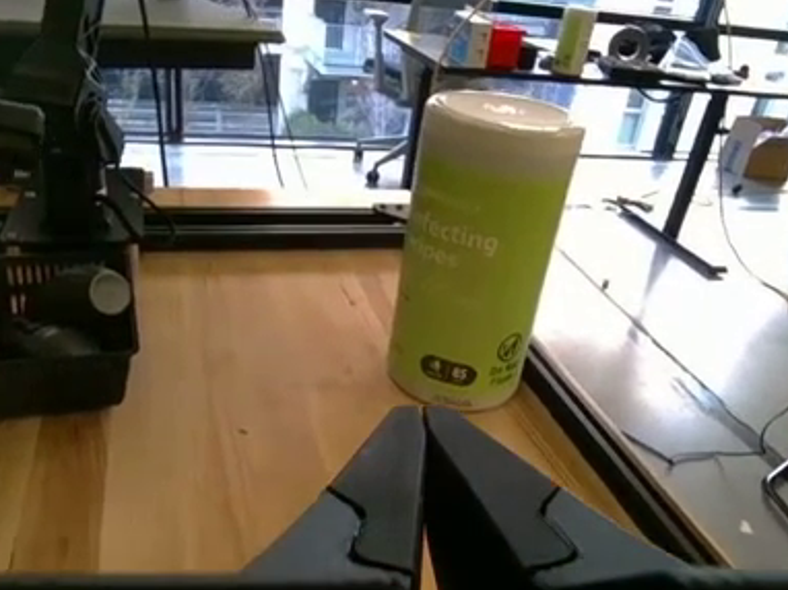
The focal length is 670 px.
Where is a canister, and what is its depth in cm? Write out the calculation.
Location: (483, 252)
Endpoints: (405, 230), (547, 268)
Size in pixels = sqrt((547 - 405)**2 + (268 - 230)**2) = 147 px
Real size ~ 10.0 cm
Distance from the camera = focal length * real size / size in pixels = 670 * 10.0 / 147 = 45.6 cm
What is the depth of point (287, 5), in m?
3.32
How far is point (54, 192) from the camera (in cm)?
62.5
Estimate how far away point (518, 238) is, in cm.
43.2
